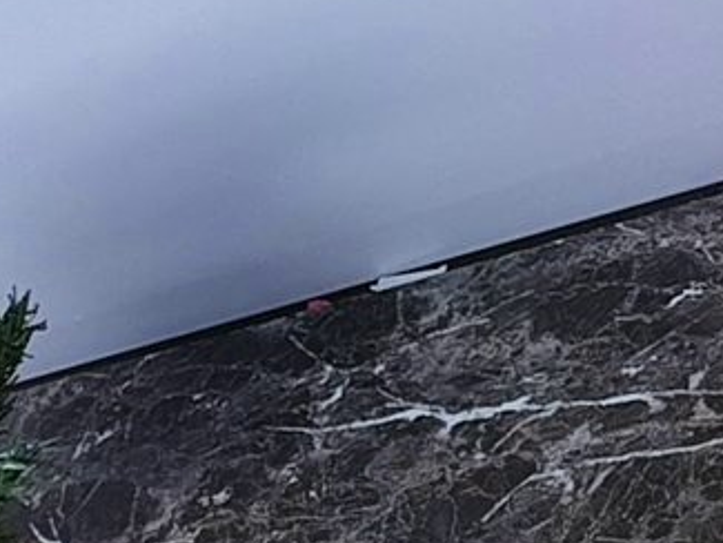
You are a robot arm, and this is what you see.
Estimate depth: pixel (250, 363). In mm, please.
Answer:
604
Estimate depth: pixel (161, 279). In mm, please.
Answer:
657
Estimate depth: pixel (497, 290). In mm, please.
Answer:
551
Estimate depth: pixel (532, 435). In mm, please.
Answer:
444
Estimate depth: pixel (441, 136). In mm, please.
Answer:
550
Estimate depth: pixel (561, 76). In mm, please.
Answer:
511
